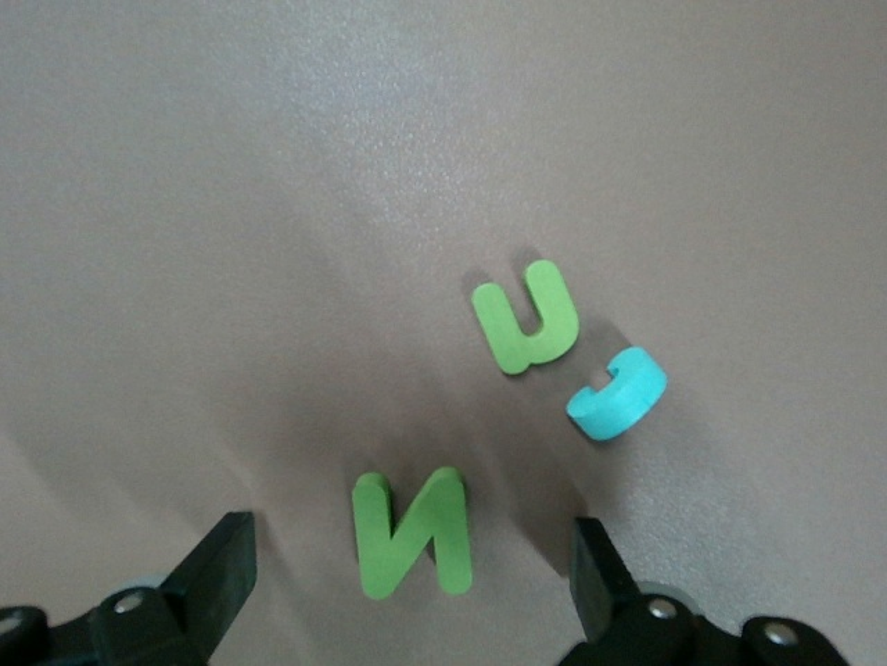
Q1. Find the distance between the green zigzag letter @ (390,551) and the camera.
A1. Roughly 14.1 centimeters

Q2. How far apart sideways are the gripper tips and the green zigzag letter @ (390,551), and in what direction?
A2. Left: 0.5 centimeters

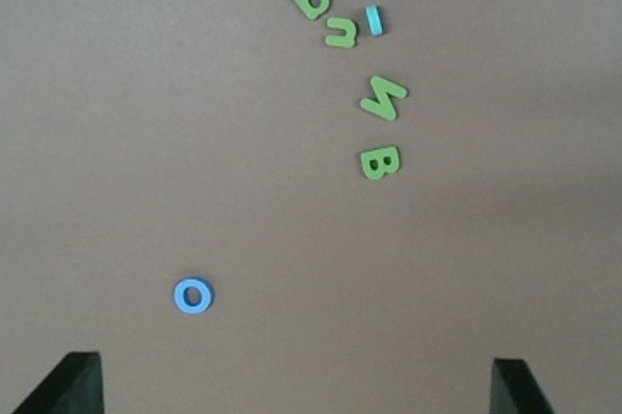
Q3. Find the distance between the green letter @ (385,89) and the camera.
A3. Roughly 54.9 centimeters

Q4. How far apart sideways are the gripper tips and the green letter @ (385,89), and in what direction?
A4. Right: 4.8 centimeters

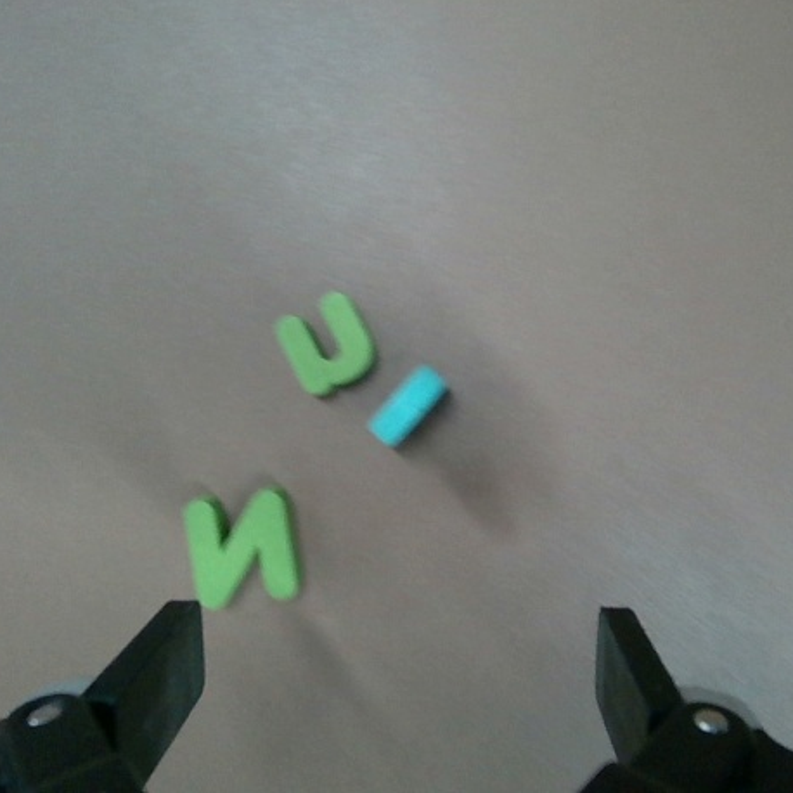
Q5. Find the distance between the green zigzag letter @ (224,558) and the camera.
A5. Roughly 19.4 centimeters

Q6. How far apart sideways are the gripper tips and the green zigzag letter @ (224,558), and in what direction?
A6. Left: 5.3 centimeters

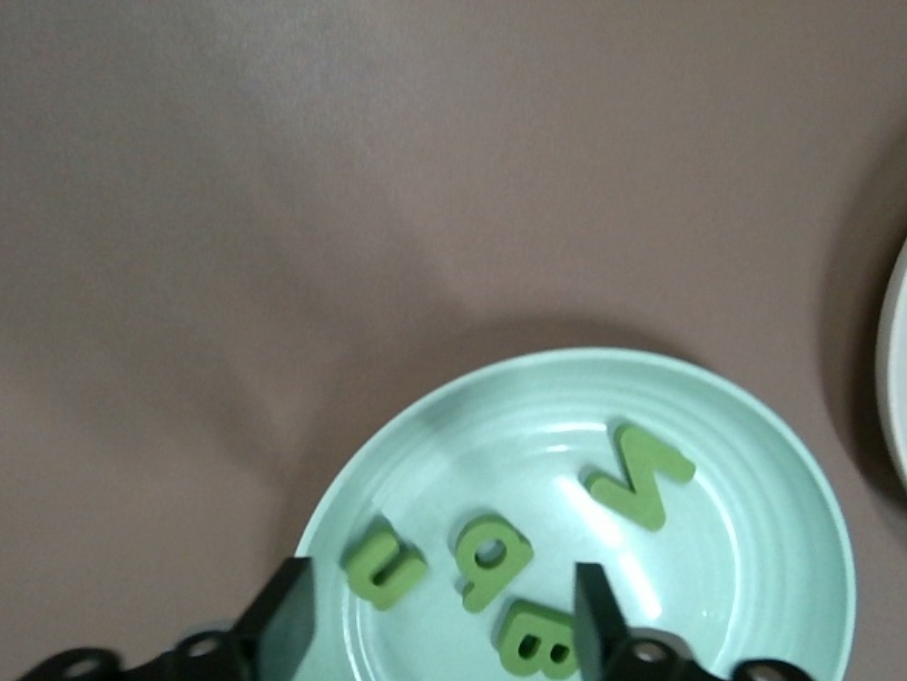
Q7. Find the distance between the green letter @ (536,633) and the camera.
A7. Roughly 21.4 centimeters

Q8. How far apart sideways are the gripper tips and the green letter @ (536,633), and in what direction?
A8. Right: 3.0 centimeters

